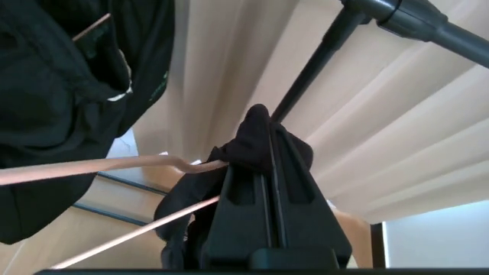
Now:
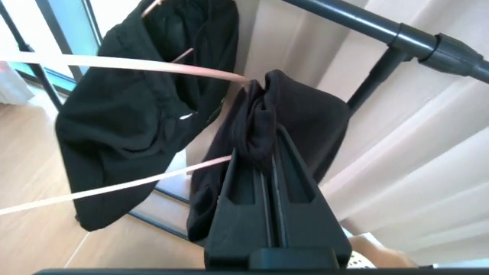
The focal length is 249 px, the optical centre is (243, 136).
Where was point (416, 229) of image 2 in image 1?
[369, 192]
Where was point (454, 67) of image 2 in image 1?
[416, 30]
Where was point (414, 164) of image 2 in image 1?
[368, 133]
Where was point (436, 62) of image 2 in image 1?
[397, 24]
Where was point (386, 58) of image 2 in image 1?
[341, 21]
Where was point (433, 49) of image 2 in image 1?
[395, 7]
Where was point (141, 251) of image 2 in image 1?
[96, 245]
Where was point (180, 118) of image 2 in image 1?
[109, 99]
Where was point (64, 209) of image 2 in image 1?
out of view
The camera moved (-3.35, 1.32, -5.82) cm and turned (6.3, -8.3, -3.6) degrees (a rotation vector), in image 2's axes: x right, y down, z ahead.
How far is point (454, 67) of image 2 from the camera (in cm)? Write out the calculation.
In image 1: (416, 30)
Lens distortion: small
Without the rotation = (416, 30) rotated by (-6.3, 8.3, 3.6) degrees = (473, 63)
Disparity in x = 473 - 454 = 19 px
Pixels from centre = 473 - 243 = 230 px
Depth = (focal length * move right - pixels from centre * move ahead) / disparity = (249 * (-3.35) - 230 * (-5.82)) / 19 = (-834.15 - (-1338.6)) / 19 = 504.45 / 19 = 26.6 cm
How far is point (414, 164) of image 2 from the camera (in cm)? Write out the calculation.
In image 1: (368, 133)
Lens distortion: small
Without the rotation = (368, 133) rotated by (-6.3, 8.3, 3.6) degrees = (417, 171)
Disparity in y = 171 - 164 = 7 px, too small to triangulate
Estimated depth: about 75.0 cm
